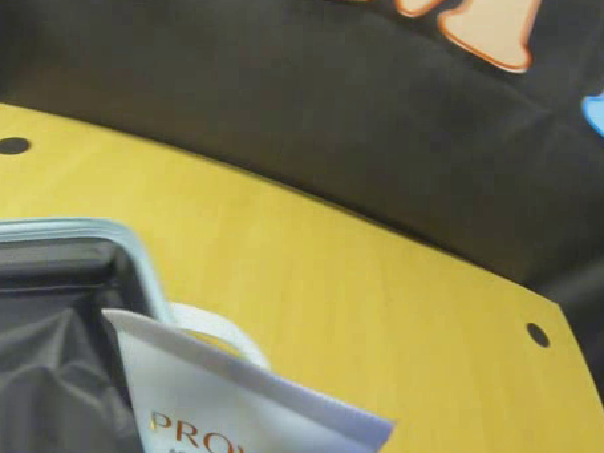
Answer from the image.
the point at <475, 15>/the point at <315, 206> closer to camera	The point at <475, 15>
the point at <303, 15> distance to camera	474 mm
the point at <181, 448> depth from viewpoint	73 mm
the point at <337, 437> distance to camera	66 mm
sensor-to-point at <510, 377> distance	477 mm
